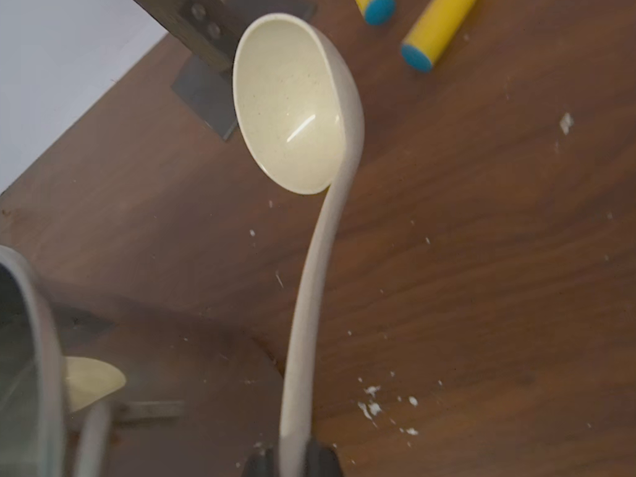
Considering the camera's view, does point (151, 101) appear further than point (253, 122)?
Yes

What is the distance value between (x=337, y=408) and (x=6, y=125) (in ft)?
2.309

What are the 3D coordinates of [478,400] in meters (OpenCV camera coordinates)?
(0.080, 0.077, 0.224)

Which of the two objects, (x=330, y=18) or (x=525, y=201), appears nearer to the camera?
(x=525, y=201)

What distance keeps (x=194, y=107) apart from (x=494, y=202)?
316 millimetres

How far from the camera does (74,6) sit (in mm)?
506

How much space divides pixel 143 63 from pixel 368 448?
1.673ft

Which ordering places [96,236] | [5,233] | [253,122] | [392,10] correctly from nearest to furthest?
1. [253,122]
2. [392,10]
3. [96,236]
4. [5,233]

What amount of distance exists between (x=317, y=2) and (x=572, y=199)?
26.7 centimetres

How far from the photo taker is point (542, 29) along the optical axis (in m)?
0.264

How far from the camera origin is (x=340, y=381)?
26.5 cm

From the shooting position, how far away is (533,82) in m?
0.257

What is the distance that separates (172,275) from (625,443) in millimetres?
331

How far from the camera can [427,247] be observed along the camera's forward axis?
0.858 feet

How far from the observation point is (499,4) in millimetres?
284

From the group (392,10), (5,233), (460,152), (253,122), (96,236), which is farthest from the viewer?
(5,233)

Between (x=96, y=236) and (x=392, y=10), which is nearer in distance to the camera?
(x=392, y=10)

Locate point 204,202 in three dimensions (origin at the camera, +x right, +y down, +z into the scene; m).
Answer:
(-0.109, -0.032, 0.385)

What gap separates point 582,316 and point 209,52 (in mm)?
354

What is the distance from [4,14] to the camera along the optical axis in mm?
497

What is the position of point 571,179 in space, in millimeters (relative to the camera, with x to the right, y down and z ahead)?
(129, -29, 233)

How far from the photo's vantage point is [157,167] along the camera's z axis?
44.8 cm

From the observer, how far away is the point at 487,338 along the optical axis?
9.09 inches
